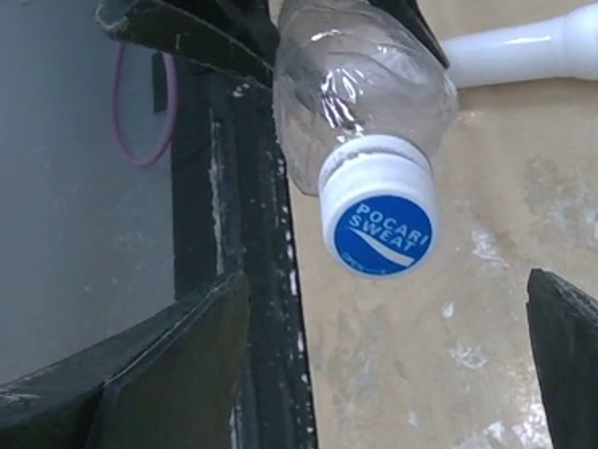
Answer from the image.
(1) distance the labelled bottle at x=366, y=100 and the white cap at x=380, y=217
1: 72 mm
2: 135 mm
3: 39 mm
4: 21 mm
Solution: 3
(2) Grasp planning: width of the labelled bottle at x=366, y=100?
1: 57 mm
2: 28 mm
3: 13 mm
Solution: 1
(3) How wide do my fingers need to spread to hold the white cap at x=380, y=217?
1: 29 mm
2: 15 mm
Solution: 1
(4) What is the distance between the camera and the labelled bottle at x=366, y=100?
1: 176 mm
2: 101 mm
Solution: 1
